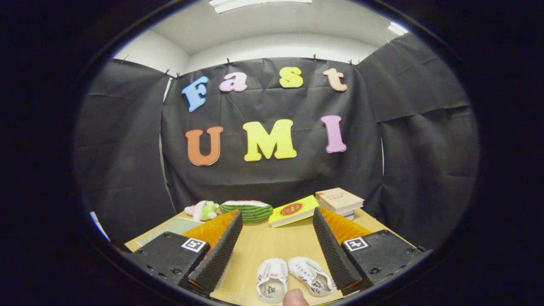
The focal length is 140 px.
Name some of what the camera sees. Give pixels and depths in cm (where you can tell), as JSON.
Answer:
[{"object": "flat grey-green sheet", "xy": [170, 229]}, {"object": "striped green watermelon-slice cushion", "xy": [246, 210], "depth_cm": 65.6}, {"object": "pale wooden table", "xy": [272, 242], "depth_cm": 49.1}]

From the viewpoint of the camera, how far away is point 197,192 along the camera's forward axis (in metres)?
0.966

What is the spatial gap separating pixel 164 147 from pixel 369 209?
194.4 centimetres

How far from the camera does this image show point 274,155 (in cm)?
99.3

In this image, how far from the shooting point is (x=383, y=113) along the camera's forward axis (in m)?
0.851

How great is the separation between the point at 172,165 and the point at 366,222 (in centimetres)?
142.9

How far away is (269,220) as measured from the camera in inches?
25.89

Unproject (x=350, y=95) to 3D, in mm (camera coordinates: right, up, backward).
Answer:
(629, 618, -956)

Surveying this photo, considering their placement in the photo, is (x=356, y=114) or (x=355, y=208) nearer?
(x=355, y=208)

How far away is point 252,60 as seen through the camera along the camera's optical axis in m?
1.019

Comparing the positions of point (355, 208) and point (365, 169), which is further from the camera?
point (365, 169)

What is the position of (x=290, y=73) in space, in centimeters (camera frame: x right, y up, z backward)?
(12.5, 86.4, -101.2)

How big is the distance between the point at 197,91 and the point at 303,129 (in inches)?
41.29

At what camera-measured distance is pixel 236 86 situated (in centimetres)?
101.6

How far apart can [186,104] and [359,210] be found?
65.15 inches

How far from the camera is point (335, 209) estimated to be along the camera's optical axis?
0.565 m

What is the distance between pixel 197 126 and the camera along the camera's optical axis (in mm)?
1000
